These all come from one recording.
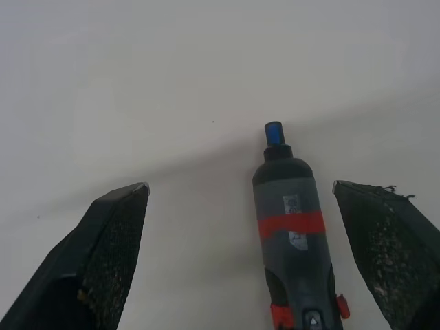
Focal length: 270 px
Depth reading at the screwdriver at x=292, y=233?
13.2 cm
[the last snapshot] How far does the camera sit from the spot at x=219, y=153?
16.4 cm
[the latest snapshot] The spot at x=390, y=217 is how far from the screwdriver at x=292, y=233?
6.6 cm
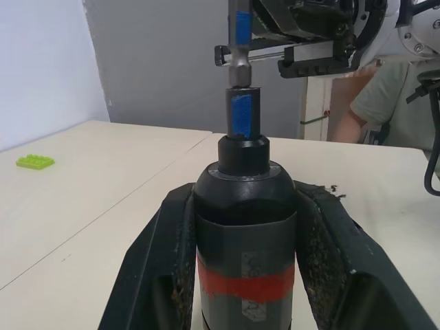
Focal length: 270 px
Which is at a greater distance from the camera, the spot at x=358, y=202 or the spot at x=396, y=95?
the spot at x=396, y=95
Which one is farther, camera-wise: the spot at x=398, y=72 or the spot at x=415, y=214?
the spot at x=398, y=72
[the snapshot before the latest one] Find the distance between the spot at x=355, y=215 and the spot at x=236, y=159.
8.5 cm
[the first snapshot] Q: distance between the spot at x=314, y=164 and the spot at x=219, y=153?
5.6 cm
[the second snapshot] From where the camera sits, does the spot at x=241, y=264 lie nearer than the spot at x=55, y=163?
yes
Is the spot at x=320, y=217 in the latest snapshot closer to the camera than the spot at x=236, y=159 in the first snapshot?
yes
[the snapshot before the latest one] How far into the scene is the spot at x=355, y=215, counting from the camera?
8.7 cm
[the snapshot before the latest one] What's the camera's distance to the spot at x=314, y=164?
16.0 cm
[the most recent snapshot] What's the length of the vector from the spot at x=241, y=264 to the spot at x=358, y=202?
30.1 cm
